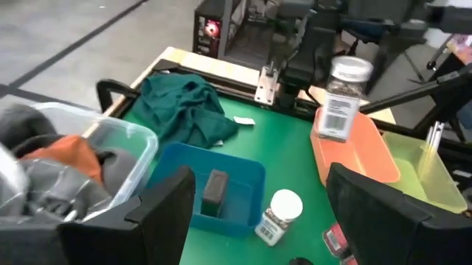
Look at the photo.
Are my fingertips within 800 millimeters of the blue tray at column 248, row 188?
Yes

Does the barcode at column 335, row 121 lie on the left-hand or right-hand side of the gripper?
Confirmed: right.

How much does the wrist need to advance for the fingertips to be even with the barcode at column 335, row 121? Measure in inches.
8.0 inches forward.

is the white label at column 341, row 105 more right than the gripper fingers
Yes

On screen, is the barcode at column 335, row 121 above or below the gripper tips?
In the photo, the barcode at column 335, row 121 is above the gripper tips.

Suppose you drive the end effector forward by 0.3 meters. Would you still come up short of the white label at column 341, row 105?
No

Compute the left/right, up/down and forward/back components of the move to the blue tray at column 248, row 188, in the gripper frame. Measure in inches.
Move the gripper 0.3 inches right, 8.1 inches down and 12.3 inches forward.

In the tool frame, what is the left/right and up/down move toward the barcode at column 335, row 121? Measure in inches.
The alignment correction needed for the barcode at column 335, row 121 in gripper coordinates is 4.6 inches right and 1.4 inches down.

